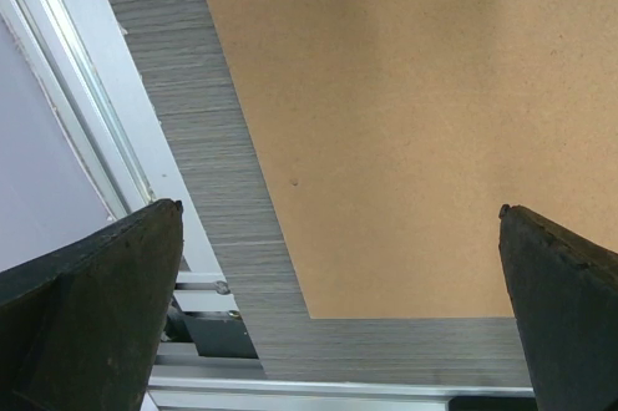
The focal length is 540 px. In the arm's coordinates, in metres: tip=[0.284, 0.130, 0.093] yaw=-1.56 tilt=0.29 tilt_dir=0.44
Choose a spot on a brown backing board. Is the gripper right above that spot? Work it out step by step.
Brown backing board: pixel (545, 26)
Going straight down, the gripper lands at: (365, 80)
Offset right in the picture ≈ 0.063 m
Offset up in the picture ≈ 0.025 m
Picture right, in the arm's axes = (cos(yaw), sin(yaw)) = (cos(-1.56), sin(-1.56)) = (0.011, -1.000)
Picture up, in the arm's axes = (-sin(yaw), cos(yaw)) = (1.000, 0.011)
Move = offset right * picture right + offset up * picture up = 0.063 * (0.011, -1.000) + 0.025 * (1.000, 0.011) = (0.026, -0.063) m
New position = tip + move = (0.284, 0.130) + (0.026, -0.063) = (0.310, 0.067) m
Distance to move = sqrt(0.026^2 + (-0.063)^2) = 0.068 m
Lined up (within 0.02 m)? 0.068 >= 0.02, so no
